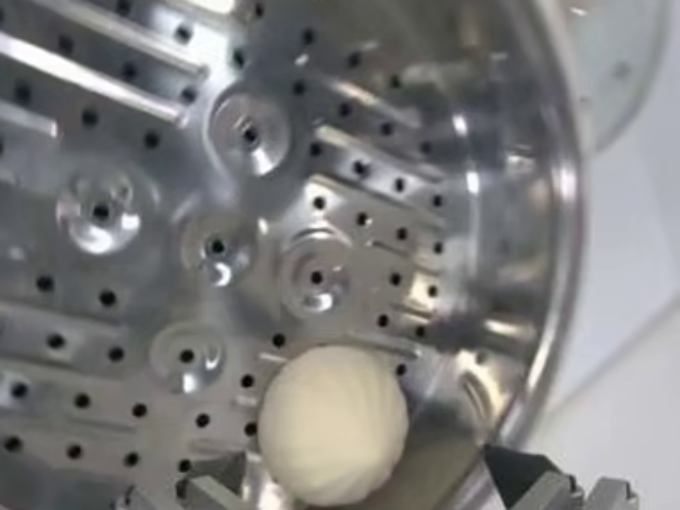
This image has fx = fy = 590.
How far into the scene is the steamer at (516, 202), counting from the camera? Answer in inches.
11.2
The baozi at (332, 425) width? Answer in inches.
2.8
